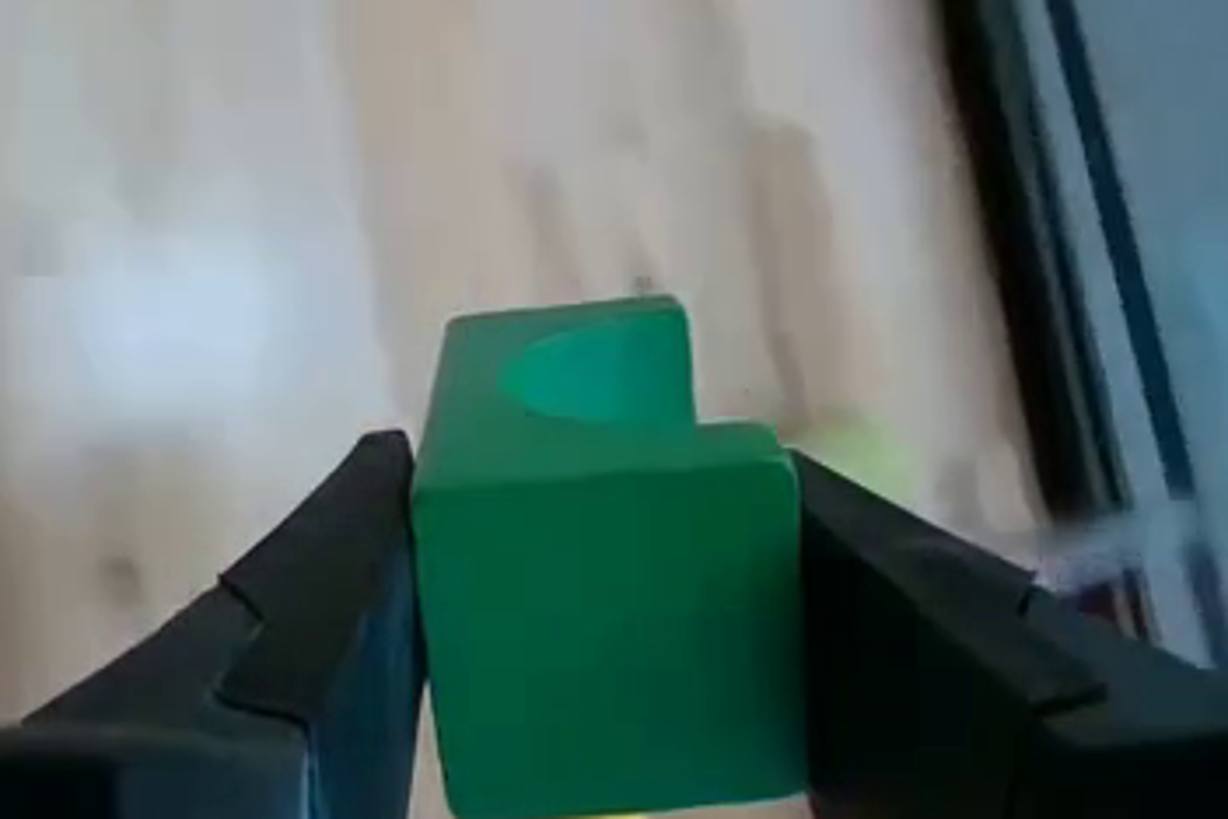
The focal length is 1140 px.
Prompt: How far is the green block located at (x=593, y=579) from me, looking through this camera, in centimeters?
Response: Approximately 8.6 centimeters

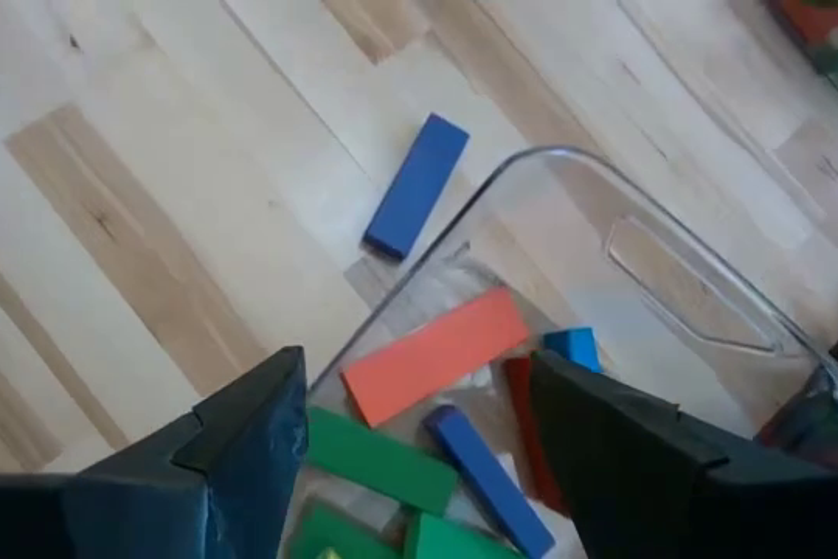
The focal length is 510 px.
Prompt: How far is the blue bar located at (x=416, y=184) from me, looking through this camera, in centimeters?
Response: Approximately 25.6 centimeters

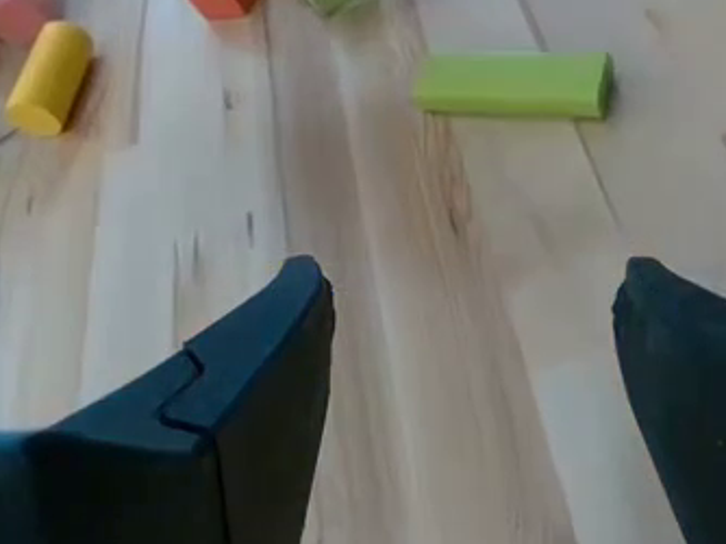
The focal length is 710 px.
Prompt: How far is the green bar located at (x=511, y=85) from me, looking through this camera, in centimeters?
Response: Approximately 26.8 centimeters

